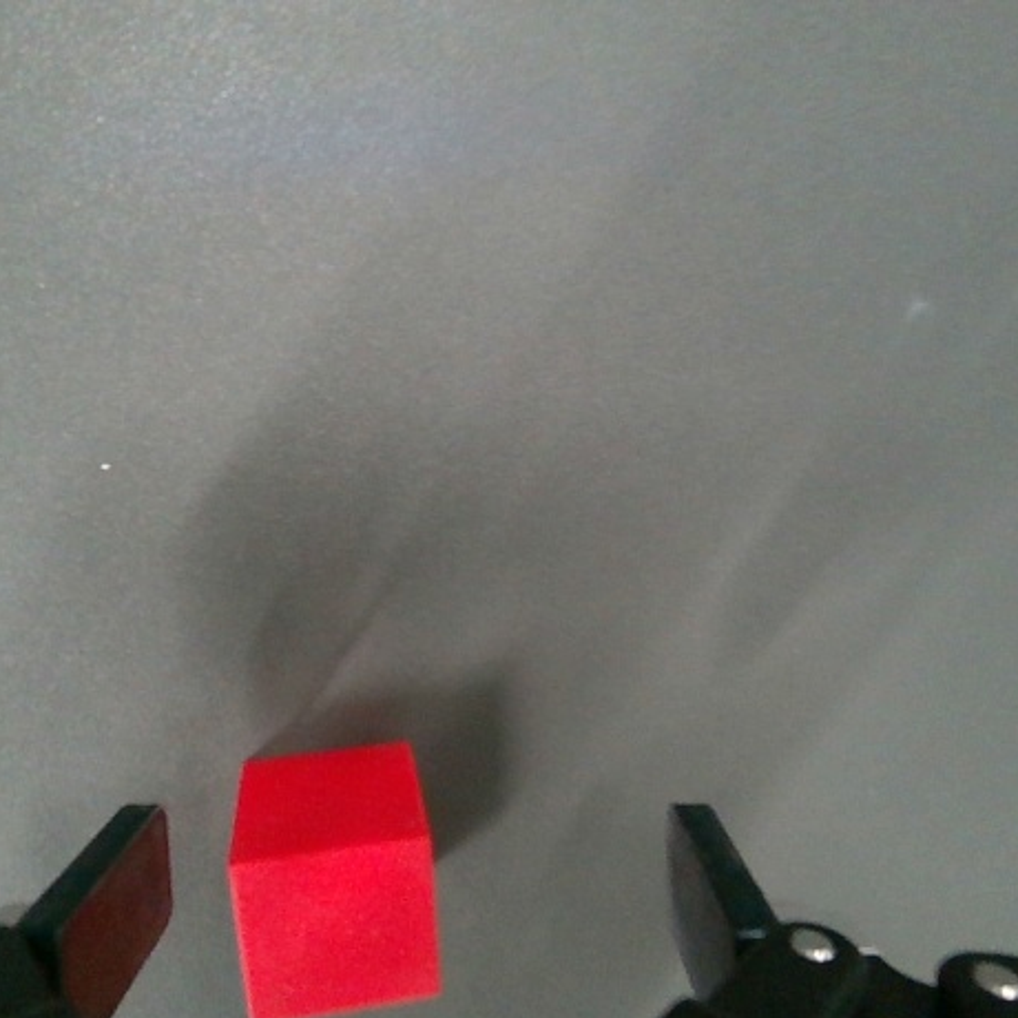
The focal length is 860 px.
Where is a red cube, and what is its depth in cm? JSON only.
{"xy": [330, 846], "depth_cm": 14.0}
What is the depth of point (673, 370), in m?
0.17
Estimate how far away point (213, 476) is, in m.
0.16
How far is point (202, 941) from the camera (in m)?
0.18
